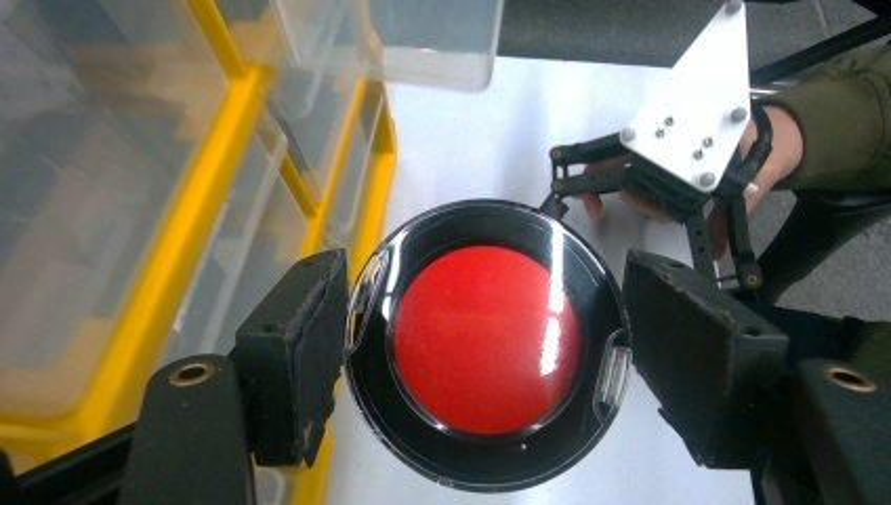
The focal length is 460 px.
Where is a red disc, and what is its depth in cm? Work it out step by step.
Position in the image: (486, 341)
Edges: (486, 247), (486, 434)
Apparent size = 434 - 247 = 187 px
Physical size ~ 3.4 cm
Distance from the camera = focal length * physical size / apparent size = 460 * 3.4 / 187 = 8.4 cm
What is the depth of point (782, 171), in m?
0.30
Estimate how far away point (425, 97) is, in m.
0.44
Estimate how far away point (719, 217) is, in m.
0.27
